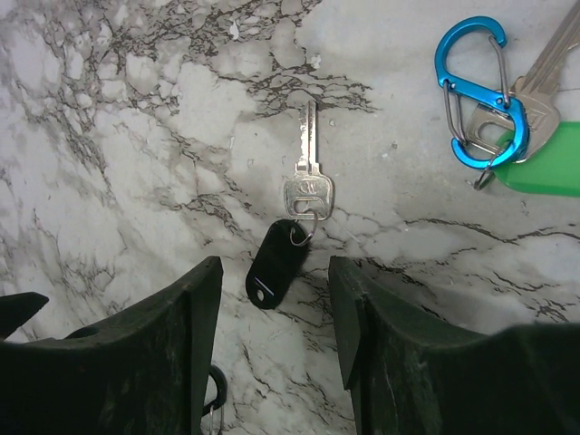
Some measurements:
Which way the green tag seen at [550, 172] moves to reach the blue metal carabiner seen at [458, 85], left or right in the image: left.
The translation of the silver metal key seen at [536, 88] that puts it where the blue metal carabiner seen at [458, 85] is, in camera coordinates, is 20 mm to the left, 4 mm up and 10 mm forward.
